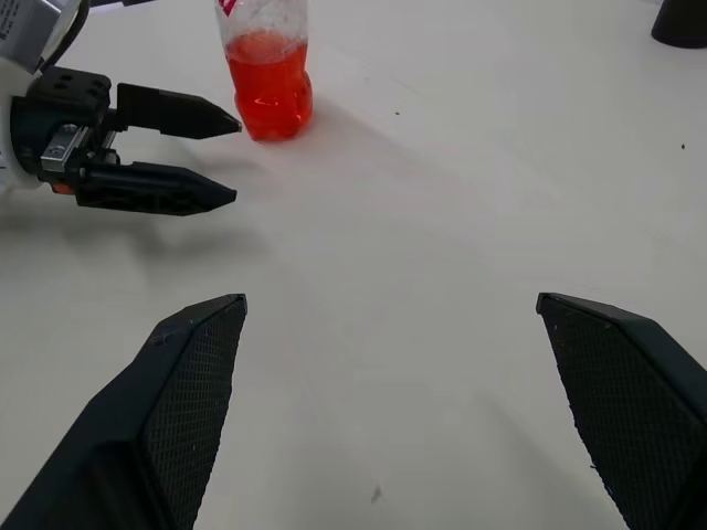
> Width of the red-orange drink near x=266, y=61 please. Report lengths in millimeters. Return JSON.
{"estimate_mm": 56}
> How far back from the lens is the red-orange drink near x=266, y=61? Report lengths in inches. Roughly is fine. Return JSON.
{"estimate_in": 12}
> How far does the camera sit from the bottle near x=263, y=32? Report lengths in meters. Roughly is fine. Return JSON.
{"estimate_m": 0.29}
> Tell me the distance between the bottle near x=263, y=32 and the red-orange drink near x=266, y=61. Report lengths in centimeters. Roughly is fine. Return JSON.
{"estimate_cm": 2}
